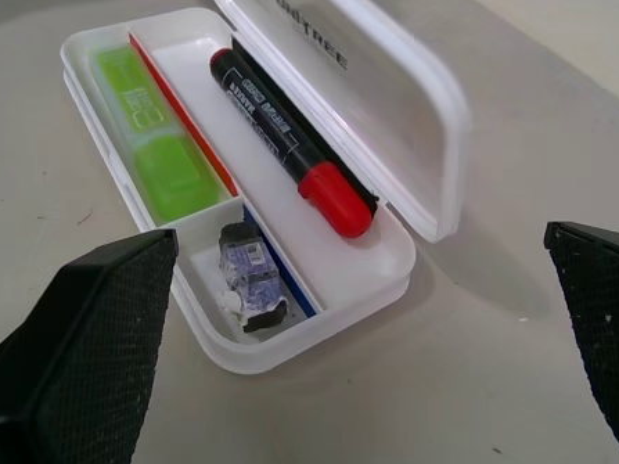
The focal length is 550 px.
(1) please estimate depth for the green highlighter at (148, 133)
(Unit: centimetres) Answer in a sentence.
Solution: Looking through the camera, the green highlighter at (148, 133) is about 23.6 centimetres away.
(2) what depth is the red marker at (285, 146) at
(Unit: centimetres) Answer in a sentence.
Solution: The camera sees the red marker at (285, 146) at a depth of 24.2 centimetres.
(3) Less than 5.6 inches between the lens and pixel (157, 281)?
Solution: Yes.
